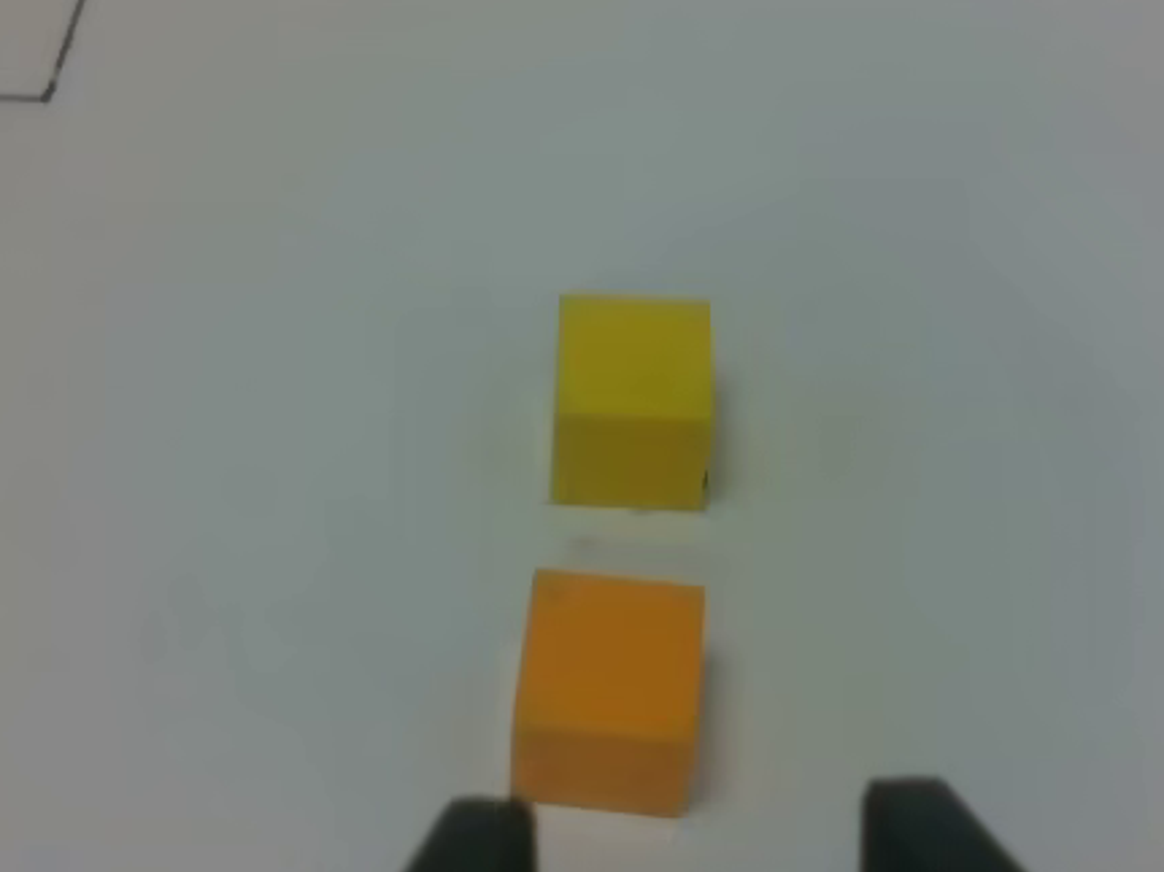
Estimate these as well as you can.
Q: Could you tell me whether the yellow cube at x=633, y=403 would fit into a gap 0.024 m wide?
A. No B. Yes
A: A.
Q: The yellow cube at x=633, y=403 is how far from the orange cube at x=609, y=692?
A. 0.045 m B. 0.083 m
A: B.
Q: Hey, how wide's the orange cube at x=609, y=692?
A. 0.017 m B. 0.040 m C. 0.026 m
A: B.
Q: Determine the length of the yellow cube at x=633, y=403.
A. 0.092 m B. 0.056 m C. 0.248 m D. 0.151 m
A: B.
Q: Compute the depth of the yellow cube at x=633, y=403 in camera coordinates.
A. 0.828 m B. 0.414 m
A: B.
